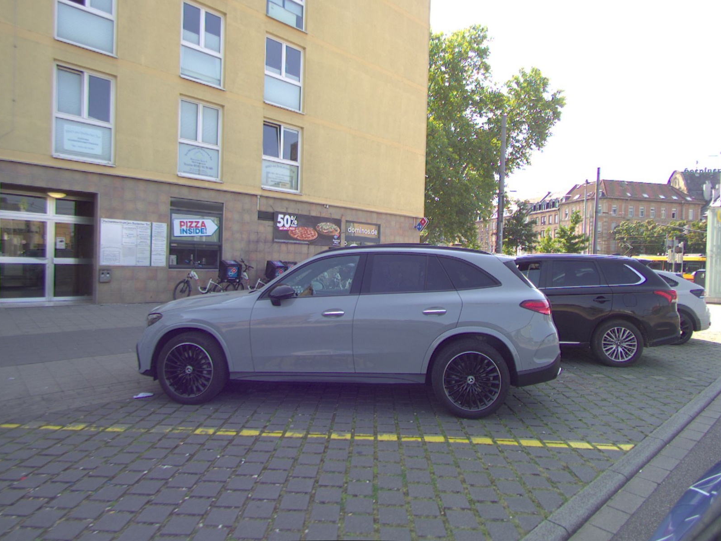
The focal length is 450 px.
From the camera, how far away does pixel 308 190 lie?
51.5 feet

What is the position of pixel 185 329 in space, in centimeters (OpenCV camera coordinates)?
(-195, 63, 492)

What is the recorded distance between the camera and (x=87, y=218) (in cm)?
1215

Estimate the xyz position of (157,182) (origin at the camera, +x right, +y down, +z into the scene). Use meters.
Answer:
(-5.62, -2.35, 12.20)

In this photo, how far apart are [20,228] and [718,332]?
2582 centimetres

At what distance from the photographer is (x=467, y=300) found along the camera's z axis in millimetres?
4377

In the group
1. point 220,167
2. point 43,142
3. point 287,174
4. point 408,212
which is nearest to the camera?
point 43,142

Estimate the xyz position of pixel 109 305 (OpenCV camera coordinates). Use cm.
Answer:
(-630, 85, 1103)

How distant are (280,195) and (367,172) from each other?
14.1 ft

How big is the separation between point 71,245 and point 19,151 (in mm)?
5415

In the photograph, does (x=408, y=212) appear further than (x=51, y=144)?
Yes

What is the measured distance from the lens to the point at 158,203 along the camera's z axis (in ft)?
40.0

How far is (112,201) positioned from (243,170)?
3917 mm

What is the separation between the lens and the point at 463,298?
14.5 ft

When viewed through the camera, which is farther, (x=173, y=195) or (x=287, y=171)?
(x=287, y=171)

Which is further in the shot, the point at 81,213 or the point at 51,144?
the point at 81,213

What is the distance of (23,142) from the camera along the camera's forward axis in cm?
999

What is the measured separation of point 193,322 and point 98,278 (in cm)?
833

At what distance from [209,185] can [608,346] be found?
10.9 m

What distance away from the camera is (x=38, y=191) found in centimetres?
1131

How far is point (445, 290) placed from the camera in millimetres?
4504

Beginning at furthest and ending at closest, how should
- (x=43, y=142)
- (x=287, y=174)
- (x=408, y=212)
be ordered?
(x=408, y=212) → (x=287, y=174) → (x=43, y=142)

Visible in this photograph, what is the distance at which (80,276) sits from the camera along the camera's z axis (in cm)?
1413
